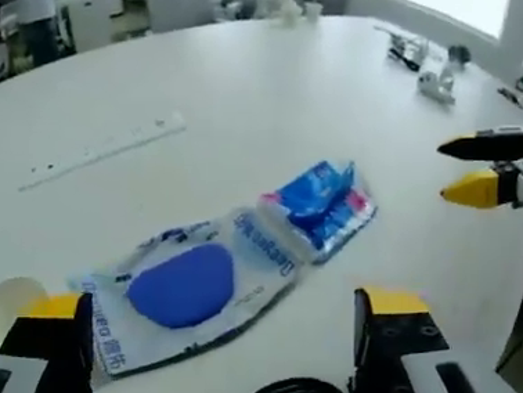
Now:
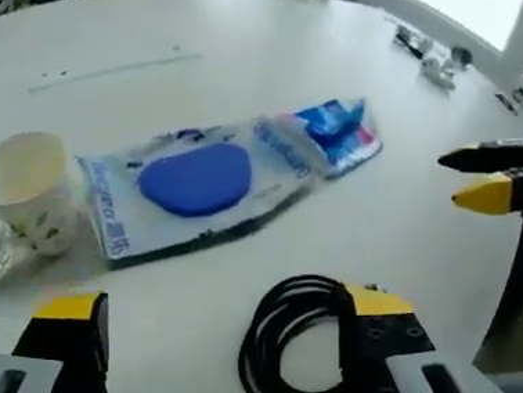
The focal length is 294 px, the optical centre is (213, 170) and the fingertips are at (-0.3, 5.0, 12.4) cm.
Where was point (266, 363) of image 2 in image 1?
out of view
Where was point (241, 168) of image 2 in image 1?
[223, 272]
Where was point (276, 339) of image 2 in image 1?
out of view
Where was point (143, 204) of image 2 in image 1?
[134, 318]
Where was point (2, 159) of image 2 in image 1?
[0, 302]
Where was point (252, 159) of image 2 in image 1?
[235, 259]
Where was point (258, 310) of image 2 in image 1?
out of view
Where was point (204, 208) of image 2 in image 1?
[190, 318]
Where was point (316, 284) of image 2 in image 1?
[297, 388]
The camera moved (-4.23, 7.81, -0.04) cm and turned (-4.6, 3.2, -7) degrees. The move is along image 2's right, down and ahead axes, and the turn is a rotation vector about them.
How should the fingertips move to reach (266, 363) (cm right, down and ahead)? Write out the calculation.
Same point in image 1: out of view, so can't triangulate
Depth ≈ 16.2 cm
Right of the camera ≈ 3.5 cm
Down from the camera ≈ 12.7 cm
Offset = (right, down, depth) - fingertips = (3.5, 12.7, 16.2) - (-0.3, 5.0, 12.4) = (3.8, 7.7, 3.8) cm
Would the fingertips close on that exact spot? no
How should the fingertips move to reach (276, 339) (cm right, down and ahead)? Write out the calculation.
Same point in image 1: out of view, so can't triangulate
Depth ≈ 17.6 cm
Right of the camera ≈ 4.3 cm
Down from the camera ≈ 11.7 cm
Offset = (right, down, depth) - fingertips = (4.3, 11.7, 17.6) - (-0.3, 5.0, 12.4) = (4.6, 6.7, 5.2) cm
Would the fingertips close on that exact spot? no
